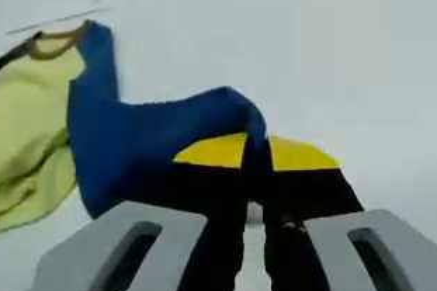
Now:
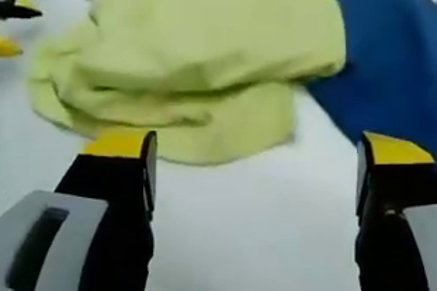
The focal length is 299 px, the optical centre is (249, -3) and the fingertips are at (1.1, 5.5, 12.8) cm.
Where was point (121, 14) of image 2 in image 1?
out of view
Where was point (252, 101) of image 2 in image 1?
[51, 166]
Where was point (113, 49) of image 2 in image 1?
out of view
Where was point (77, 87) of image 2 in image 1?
out of view
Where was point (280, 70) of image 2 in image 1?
[61, 139]
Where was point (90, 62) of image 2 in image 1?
out of view
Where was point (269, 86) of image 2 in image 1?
[57, 151]
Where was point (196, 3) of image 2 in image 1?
[11, 112]
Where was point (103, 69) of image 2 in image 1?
out of view
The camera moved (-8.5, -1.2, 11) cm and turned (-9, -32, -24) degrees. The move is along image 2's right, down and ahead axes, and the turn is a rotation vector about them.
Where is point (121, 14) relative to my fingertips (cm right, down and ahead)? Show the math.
In image 1: out of view, so can't triangulate
Estimated depth: about 31.5 cm
Right of the camera: about -14.4 cm
Down from the camera: about 1.9 cm
Offset = (right, down, depth) - fingertips = (-14.4, 1.9, 31.5) - (1.1, 5.5, 12.8) = (-15.5, -3.6, 18.7) cm
Between the fingers? no
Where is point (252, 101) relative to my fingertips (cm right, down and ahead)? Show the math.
In image 1: (51, 166)
Lens distortion: too large to triangulate
Estimated depth: about 18.5 cm
Right of the camera: about 0.2 cm
Down from the camera: about 6.7 cm
Offset = (right, down, depth) - fingertips = (0.2, 6.7, 18.5) - (1.1, 5.5, 12.8) = (-0.9, 1.2, 5.7) cm
Between the fingers? no
